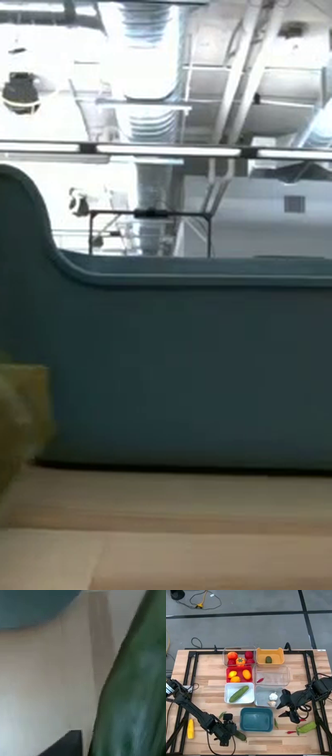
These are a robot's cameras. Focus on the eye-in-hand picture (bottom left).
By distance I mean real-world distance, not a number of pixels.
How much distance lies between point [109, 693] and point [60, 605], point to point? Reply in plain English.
approx 0.038 m
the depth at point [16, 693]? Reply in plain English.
The camera is 0.126 m from point [16, 693].
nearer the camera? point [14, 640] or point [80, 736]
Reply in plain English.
Looks like point [80, 736].
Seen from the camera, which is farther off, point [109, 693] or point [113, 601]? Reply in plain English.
My answer is point [113, 601].
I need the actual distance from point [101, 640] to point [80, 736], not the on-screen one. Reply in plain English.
About 0.044 m apart.
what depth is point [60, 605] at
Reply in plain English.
Depth: 0.112 m.
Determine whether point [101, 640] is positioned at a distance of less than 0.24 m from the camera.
yes
